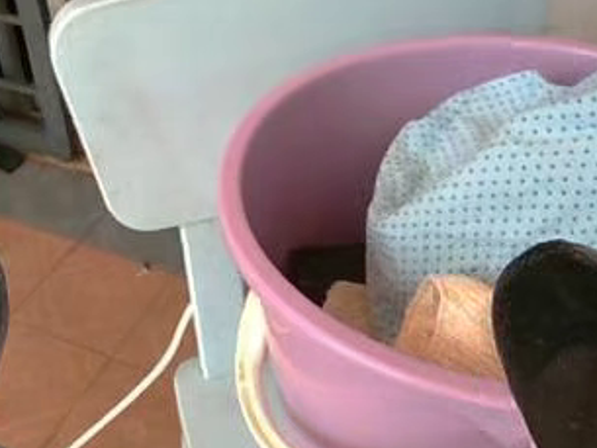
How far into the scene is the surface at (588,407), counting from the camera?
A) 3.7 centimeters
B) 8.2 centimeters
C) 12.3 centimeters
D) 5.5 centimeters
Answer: B
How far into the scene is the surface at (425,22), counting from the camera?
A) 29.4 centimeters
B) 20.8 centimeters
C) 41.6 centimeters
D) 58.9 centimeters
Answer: D
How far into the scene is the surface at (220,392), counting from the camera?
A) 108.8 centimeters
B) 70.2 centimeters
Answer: B
